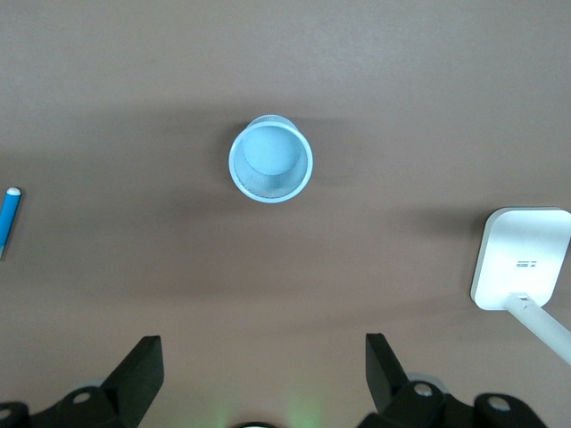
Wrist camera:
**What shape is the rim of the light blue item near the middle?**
Its rim is round.

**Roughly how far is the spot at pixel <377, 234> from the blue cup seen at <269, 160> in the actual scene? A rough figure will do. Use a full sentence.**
The straight-line distance between the spot at pixel <377, 234> and the blue cup seen at <269, 160> is 19 cm.

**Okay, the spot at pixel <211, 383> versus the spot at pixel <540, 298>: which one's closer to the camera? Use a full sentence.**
In the comparison between the spot at pixel <211, 383> and the spot at pixel <540, 298>, the closer to the camera is the spot at pixel <540, 298>.

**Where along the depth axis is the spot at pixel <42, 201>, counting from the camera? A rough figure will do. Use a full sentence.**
Relative to the camera, the spot at pixel <42, 201> sits at a depth of 49 cm.

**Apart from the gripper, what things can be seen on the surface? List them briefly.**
A cup, a pen-like object, and a flat white object with a handle

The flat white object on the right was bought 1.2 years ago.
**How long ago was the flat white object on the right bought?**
1.2 years ago

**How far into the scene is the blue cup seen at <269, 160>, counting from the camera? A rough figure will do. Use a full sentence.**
From where the picture was taken, the blue cup seen at <269, 160> is about 46 cm away.

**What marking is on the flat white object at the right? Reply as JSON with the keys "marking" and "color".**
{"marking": "short parallel lines", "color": "blue"}

